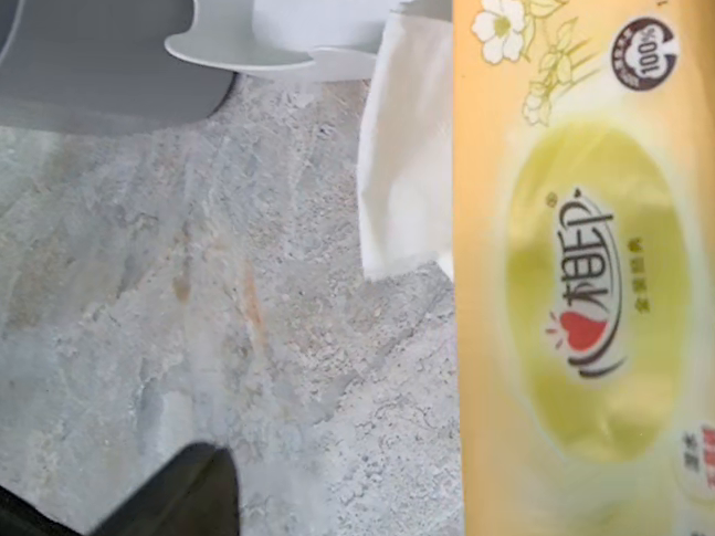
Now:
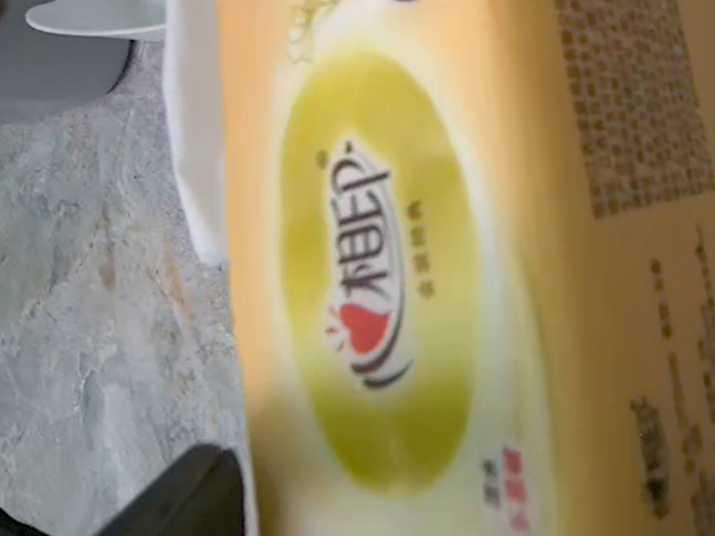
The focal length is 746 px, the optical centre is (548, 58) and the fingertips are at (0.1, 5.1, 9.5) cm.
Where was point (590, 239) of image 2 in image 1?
out of view
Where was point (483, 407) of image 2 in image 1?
[687, 395]
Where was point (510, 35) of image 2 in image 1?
out of view
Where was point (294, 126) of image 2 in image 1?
[527, 172]
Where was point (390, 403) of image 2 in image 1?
[603, 389]
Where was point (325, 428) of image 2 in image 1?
[540, 406]
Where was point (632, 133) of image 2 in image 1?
out of view
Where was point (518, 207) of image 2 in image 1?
out of view
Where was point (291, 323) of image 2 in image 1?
[512, 323]
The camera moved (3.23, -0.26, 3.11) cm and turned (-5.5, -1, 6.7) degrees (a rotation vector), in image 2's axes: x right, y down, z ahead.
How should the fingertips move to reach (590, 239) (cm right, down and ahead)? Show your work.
In image 1: out of view, so can't triangulate
Estimated depth ≈ 8.1 cm
Right of the camera ≈ 0.5 cm
Down from the camera ≈ 1.8 cm
From the fingertips = (right, down, depth) - fingertips = (0.5, 1.8, 8.1) - (0.1, 5.1, 9.5) = (0.4, -3.3, -1.4) cm
Would the fingertips close on that exact spot? no
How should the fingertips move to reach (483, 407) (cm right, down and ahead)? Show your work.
In image 1: (687, 395)
Lens distortion: small
Corrected for the turn = (687, 395) rotated by (5.5, 1, -6.7) degrees = (728, 295)
Parallax in x = 728 - 483 = 245 px
Pixels from centre = 728 - 548 = 180 px
Depth = (focal length * move right - pixels from centre * move ahead) / parallax = (746 * 3.23 - 180 * 3.11) / 245 = (2409.58 - 559.8) / 245 = 1849.78 / 245 = 7.6 cm
Right of the camera ≈ -0.7 cm
Down from the camera ≈ 3.3 cm
From the fingertips = (right, down, depth) - fingertips = (-0.7, 3.3, 7.6) - (0.1, 5.1, 9.5) = (-0.8, -1.8, -1.9) cm
Would the fingertips close on that exact spot? no
